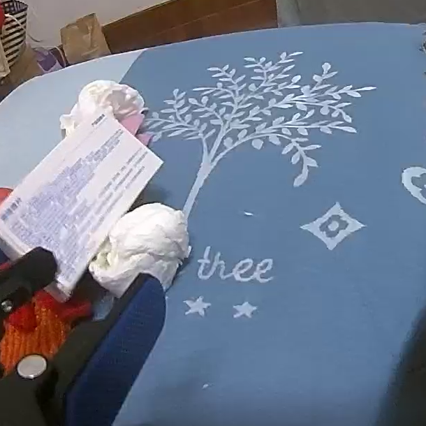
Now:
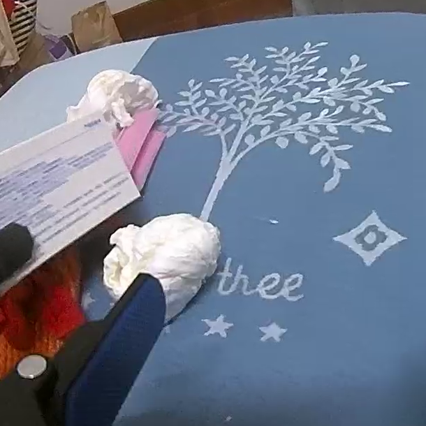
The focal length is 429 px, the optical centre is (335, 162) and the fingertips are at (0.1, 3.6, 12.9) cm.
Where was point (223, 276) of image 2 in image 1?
[202, 262]
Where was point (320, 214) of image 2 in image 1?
[290, 206]
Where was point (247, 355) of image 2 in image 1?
[222, 330]
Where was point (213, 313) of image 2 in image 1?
[193, 295]
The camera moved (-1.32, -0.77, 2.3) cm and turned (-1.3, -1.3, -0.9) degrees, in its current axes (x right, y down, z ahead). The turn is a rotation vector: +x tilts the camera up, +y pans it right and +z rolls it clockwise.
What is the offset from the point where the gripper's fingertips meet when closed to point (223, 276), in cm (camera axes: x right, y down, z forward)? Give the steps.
Same point in image 1: (202, 262)
Lens distortion: noticeable, but triangulation still works here
Without the rotation = (202, 262) rotated by (1.3, 1.3, 0.9) degrees = (212, 249)
Shift in y = 249 - 276 = -27 px
Pixels from centre = 249 - 162 = 87 px
Depth = (focal length * move down - pixels from centre * move ahead) / shift = (429 * (-0.77) - 87 * 2.3) / (-27) = (-330.33 - 200.1) / (-27) = -530.43 / (-27) = 19.6 cm
Right of the camera: about -5.4 cm
Down from the camera: about 5.5 cm
From the fingertips = (right, down, depth) - fingertips = (-5.4, 5.5, 19.6) - (0.1, 3.6, 12.9) = (-5.5, 1.9, 6.7) cm
Is that point where the fingertips would close? no
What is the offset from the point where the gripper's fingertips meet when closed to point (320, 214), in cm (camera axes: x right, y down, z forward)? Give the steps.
Same point in image 1: (290, 206)
Lens distortion: small
Without the rotation = (290, 206) rotated by (1.3, 1.3, 0.9) degrees = (299, 195)
Shift in x = 299 - 320 = -21 px
Pixels from centre = 299 - 335 = -36 px
Depth = (focal length * move right - pixels from centre * move ahead) / shift = (429 * (-1.32) - (-36) * 2.3) / (-21) = (-566.28 - (-82.8)) / (-21) = -483.48 / (-21) = 23.0 cm
Right of the camera = (x - centre x) * depth / focal length = (320 - 335) * 23.0 / 429 = -0.8 cm
Down from the camera = (y - centre y) * depth / focal length = (214 - 162) * 23.0 / 429 = 2.8 cm
From the fingertips = (right, down, depth) - fingertips = (-0.8, 2.8, 23.0) - (0.1, 3.6, 12.9) = (-0.9, -0.8, 10.1) cm
Is that point where the fingertips would close? no
